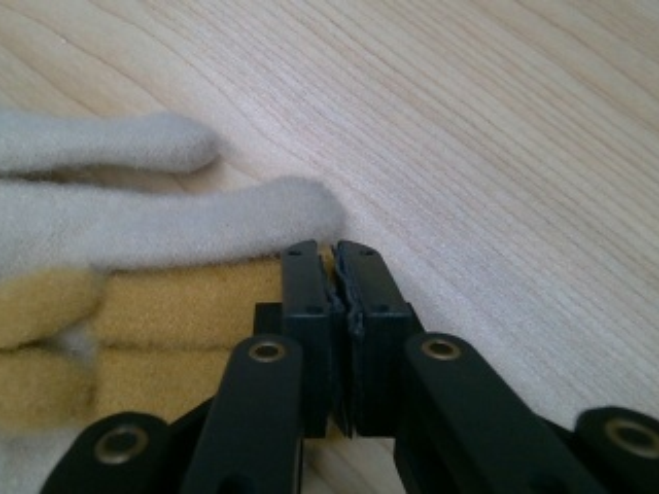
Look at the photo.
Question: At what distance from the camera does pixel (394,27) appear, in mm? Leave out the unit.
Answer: 144

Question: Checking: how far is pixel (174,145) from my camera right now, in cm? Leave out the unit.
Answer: 9.6

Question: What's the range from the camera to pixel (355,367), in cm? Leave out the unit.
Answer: 7.6

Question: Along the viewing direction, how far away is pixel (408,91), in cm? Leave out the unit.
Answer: 13.8

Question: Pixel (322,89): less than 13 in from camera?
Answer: Yes.

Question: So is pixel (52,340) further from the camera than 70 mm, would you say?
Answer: Yes.

